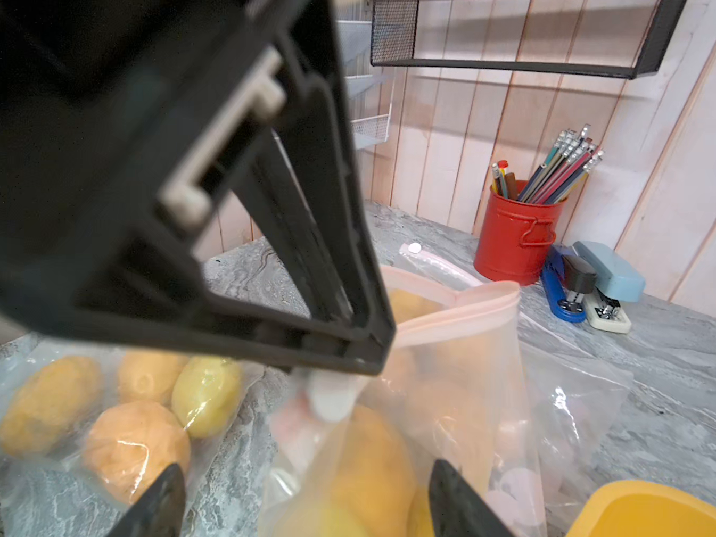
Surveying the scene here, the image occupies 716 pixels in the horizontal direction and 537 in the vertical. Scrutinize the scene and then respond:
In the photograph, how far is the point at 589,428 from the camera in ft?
1.19

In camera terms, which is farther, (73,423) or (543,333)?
(543,333)

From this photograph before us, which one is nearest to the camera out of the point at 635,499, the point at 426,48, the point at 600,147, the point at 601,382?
the point at 635,499

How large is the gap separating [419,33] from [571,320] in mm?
519

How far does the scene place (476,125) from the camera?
26.27 inches

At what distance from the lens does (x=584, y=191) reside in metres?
0.59

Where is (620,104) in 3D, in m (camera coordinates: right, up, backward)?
(0.345, 0.204, -0.538)

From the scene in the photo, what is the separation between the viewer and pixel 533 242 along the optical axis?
526mm

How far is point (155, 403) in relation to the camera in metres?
0.29

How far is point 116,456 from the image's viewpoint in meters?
0.24

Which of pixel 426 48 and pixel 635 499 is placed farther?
pixel 426 48

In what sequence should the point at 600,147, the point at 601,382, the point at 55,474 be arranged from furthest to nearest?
the point at 600,147, the point at 601,382, the point at 55,474

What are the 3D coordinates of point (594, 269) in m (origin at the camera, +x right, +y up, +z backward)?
(0.290, -0.002, -0.493)

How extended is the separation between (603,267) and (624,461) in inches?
9.22

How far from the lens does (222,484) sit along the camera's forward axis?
0.28 m

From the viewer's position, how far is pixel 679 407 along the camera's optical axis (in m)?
0.39

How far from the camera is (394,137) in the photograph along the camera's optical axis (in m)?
0.78

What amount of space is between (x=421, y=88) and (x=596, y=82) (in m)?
0.28

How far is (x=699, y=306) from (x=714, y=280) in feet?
0.12

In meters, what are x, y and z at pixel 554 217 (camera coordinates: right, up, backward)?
(0.255, 0.062, -0.518)

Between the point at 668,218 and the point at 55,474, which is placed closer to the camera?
the point at 55,474

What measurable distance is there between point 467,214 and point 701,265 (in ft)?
1.05

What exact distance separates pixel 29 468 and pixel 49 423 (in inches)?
2.82
